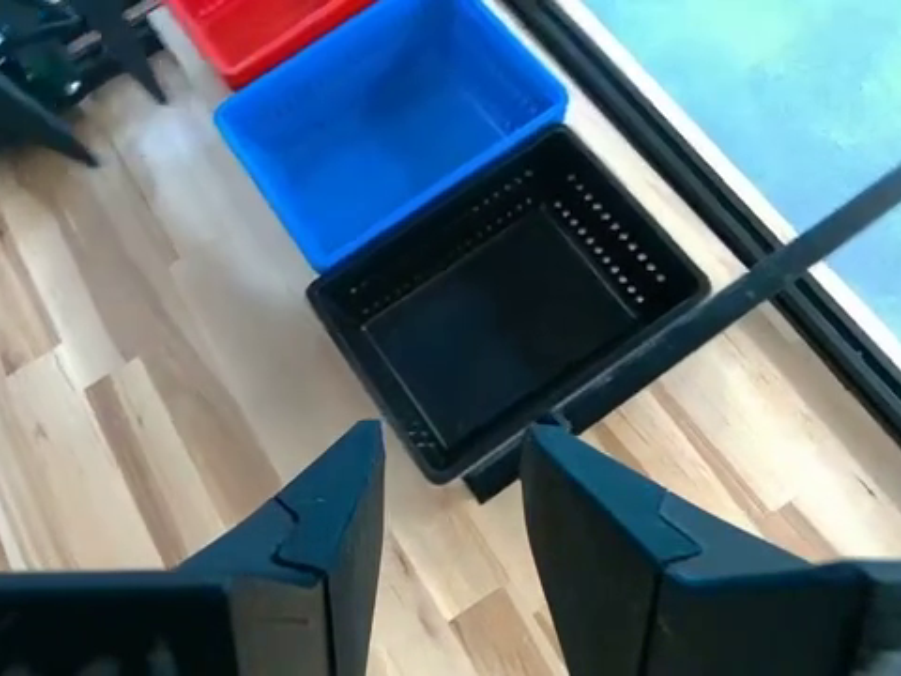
Q1. Which way is the black basket there at (x=488, y=303) from the fingertips, left or right, and how far, in centimeters? Leave out the unit. Positive means right.
A1. 4.2

Q2. Describe the move, relative to the hand, that would put the fingertips at the top blue basket at (x=413, y=94). Measure in centimeters. Leave out the unit. Count right and up and forward as positive.
A2. (-0.3, 6.6, 33.0)

Q3. How far forward of the tool tip is the black basket there at (x=488, y=303), along the tool axis, in centimeters? Leave out the unit.
A3. 25.8

